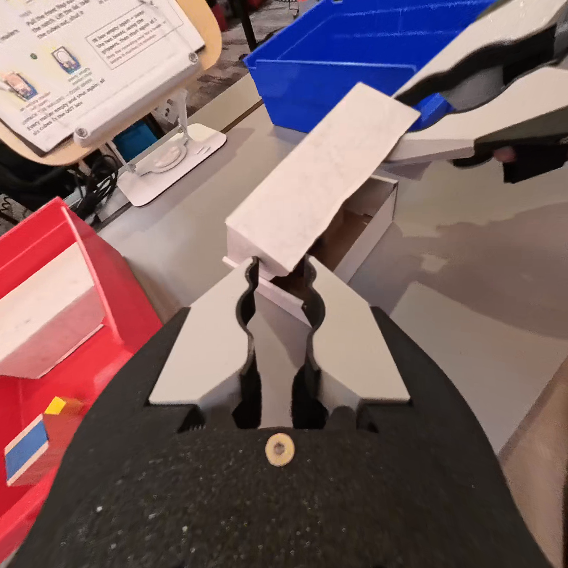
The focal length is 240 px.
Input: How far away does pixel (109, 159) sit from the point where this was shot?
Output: 20.4 inches
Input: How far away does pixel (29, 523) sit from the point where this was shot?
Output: 6.9 inches
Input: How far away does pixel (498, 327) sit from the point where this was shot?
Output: 7.5 inches
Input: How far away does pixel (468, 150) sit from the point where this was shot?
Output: 5.6 inches
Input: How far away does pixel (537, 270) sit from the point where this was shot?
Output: 8.0 inches
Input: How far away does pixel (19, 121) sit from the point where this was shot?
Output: 11.7 inches
